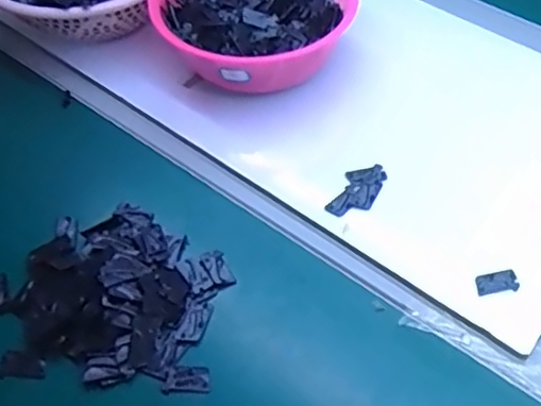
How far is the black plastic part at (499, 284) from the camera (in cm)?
51.5
